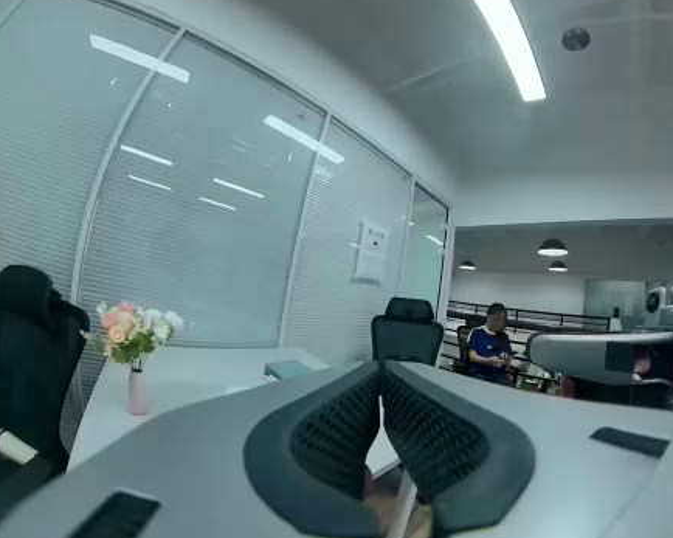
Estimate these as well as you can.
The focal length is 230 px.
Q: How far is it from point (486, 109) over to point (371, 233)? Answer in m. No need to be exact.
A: 2.4 m
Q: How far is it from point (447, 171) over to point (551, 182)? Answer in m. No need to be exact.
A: 1.4 m
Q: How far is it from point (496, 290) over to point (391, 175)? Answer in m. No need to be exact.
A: 4.8 m
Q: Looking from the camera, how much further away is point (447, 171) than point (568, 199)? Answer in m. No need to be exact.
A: 1.0 m
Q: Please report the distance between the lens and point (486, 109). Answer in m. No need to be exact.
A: 2.2 m
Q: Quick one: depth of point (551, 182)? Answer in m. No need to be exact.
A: 2.1 m
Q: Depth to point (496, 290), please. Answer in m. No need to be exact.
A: 5.1 m
